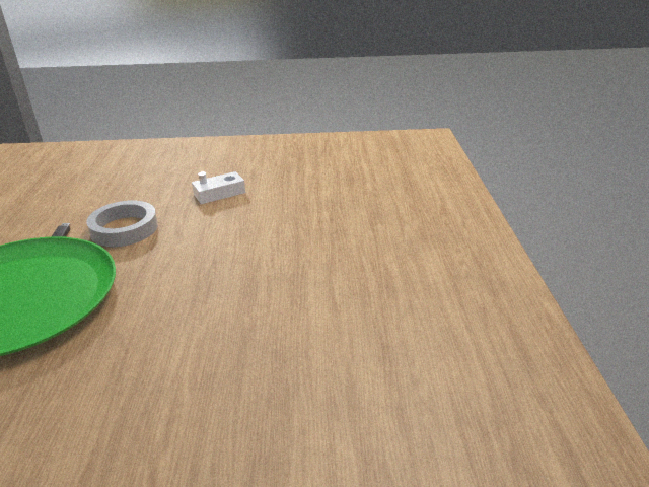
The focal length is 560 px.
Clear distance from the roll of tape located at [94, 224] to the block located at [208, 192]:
80 mm
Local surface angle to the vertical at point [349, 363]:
90 degrees
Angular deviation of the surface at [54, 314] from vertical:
90 degrees
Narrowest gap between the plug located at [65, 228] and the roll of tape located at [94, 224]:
34 mm
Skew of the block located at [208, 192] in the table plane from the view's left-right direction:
29 degrees
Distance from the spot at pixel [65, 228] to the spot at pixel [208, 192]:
228 mm
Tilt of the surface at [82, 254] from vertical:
68 degrees
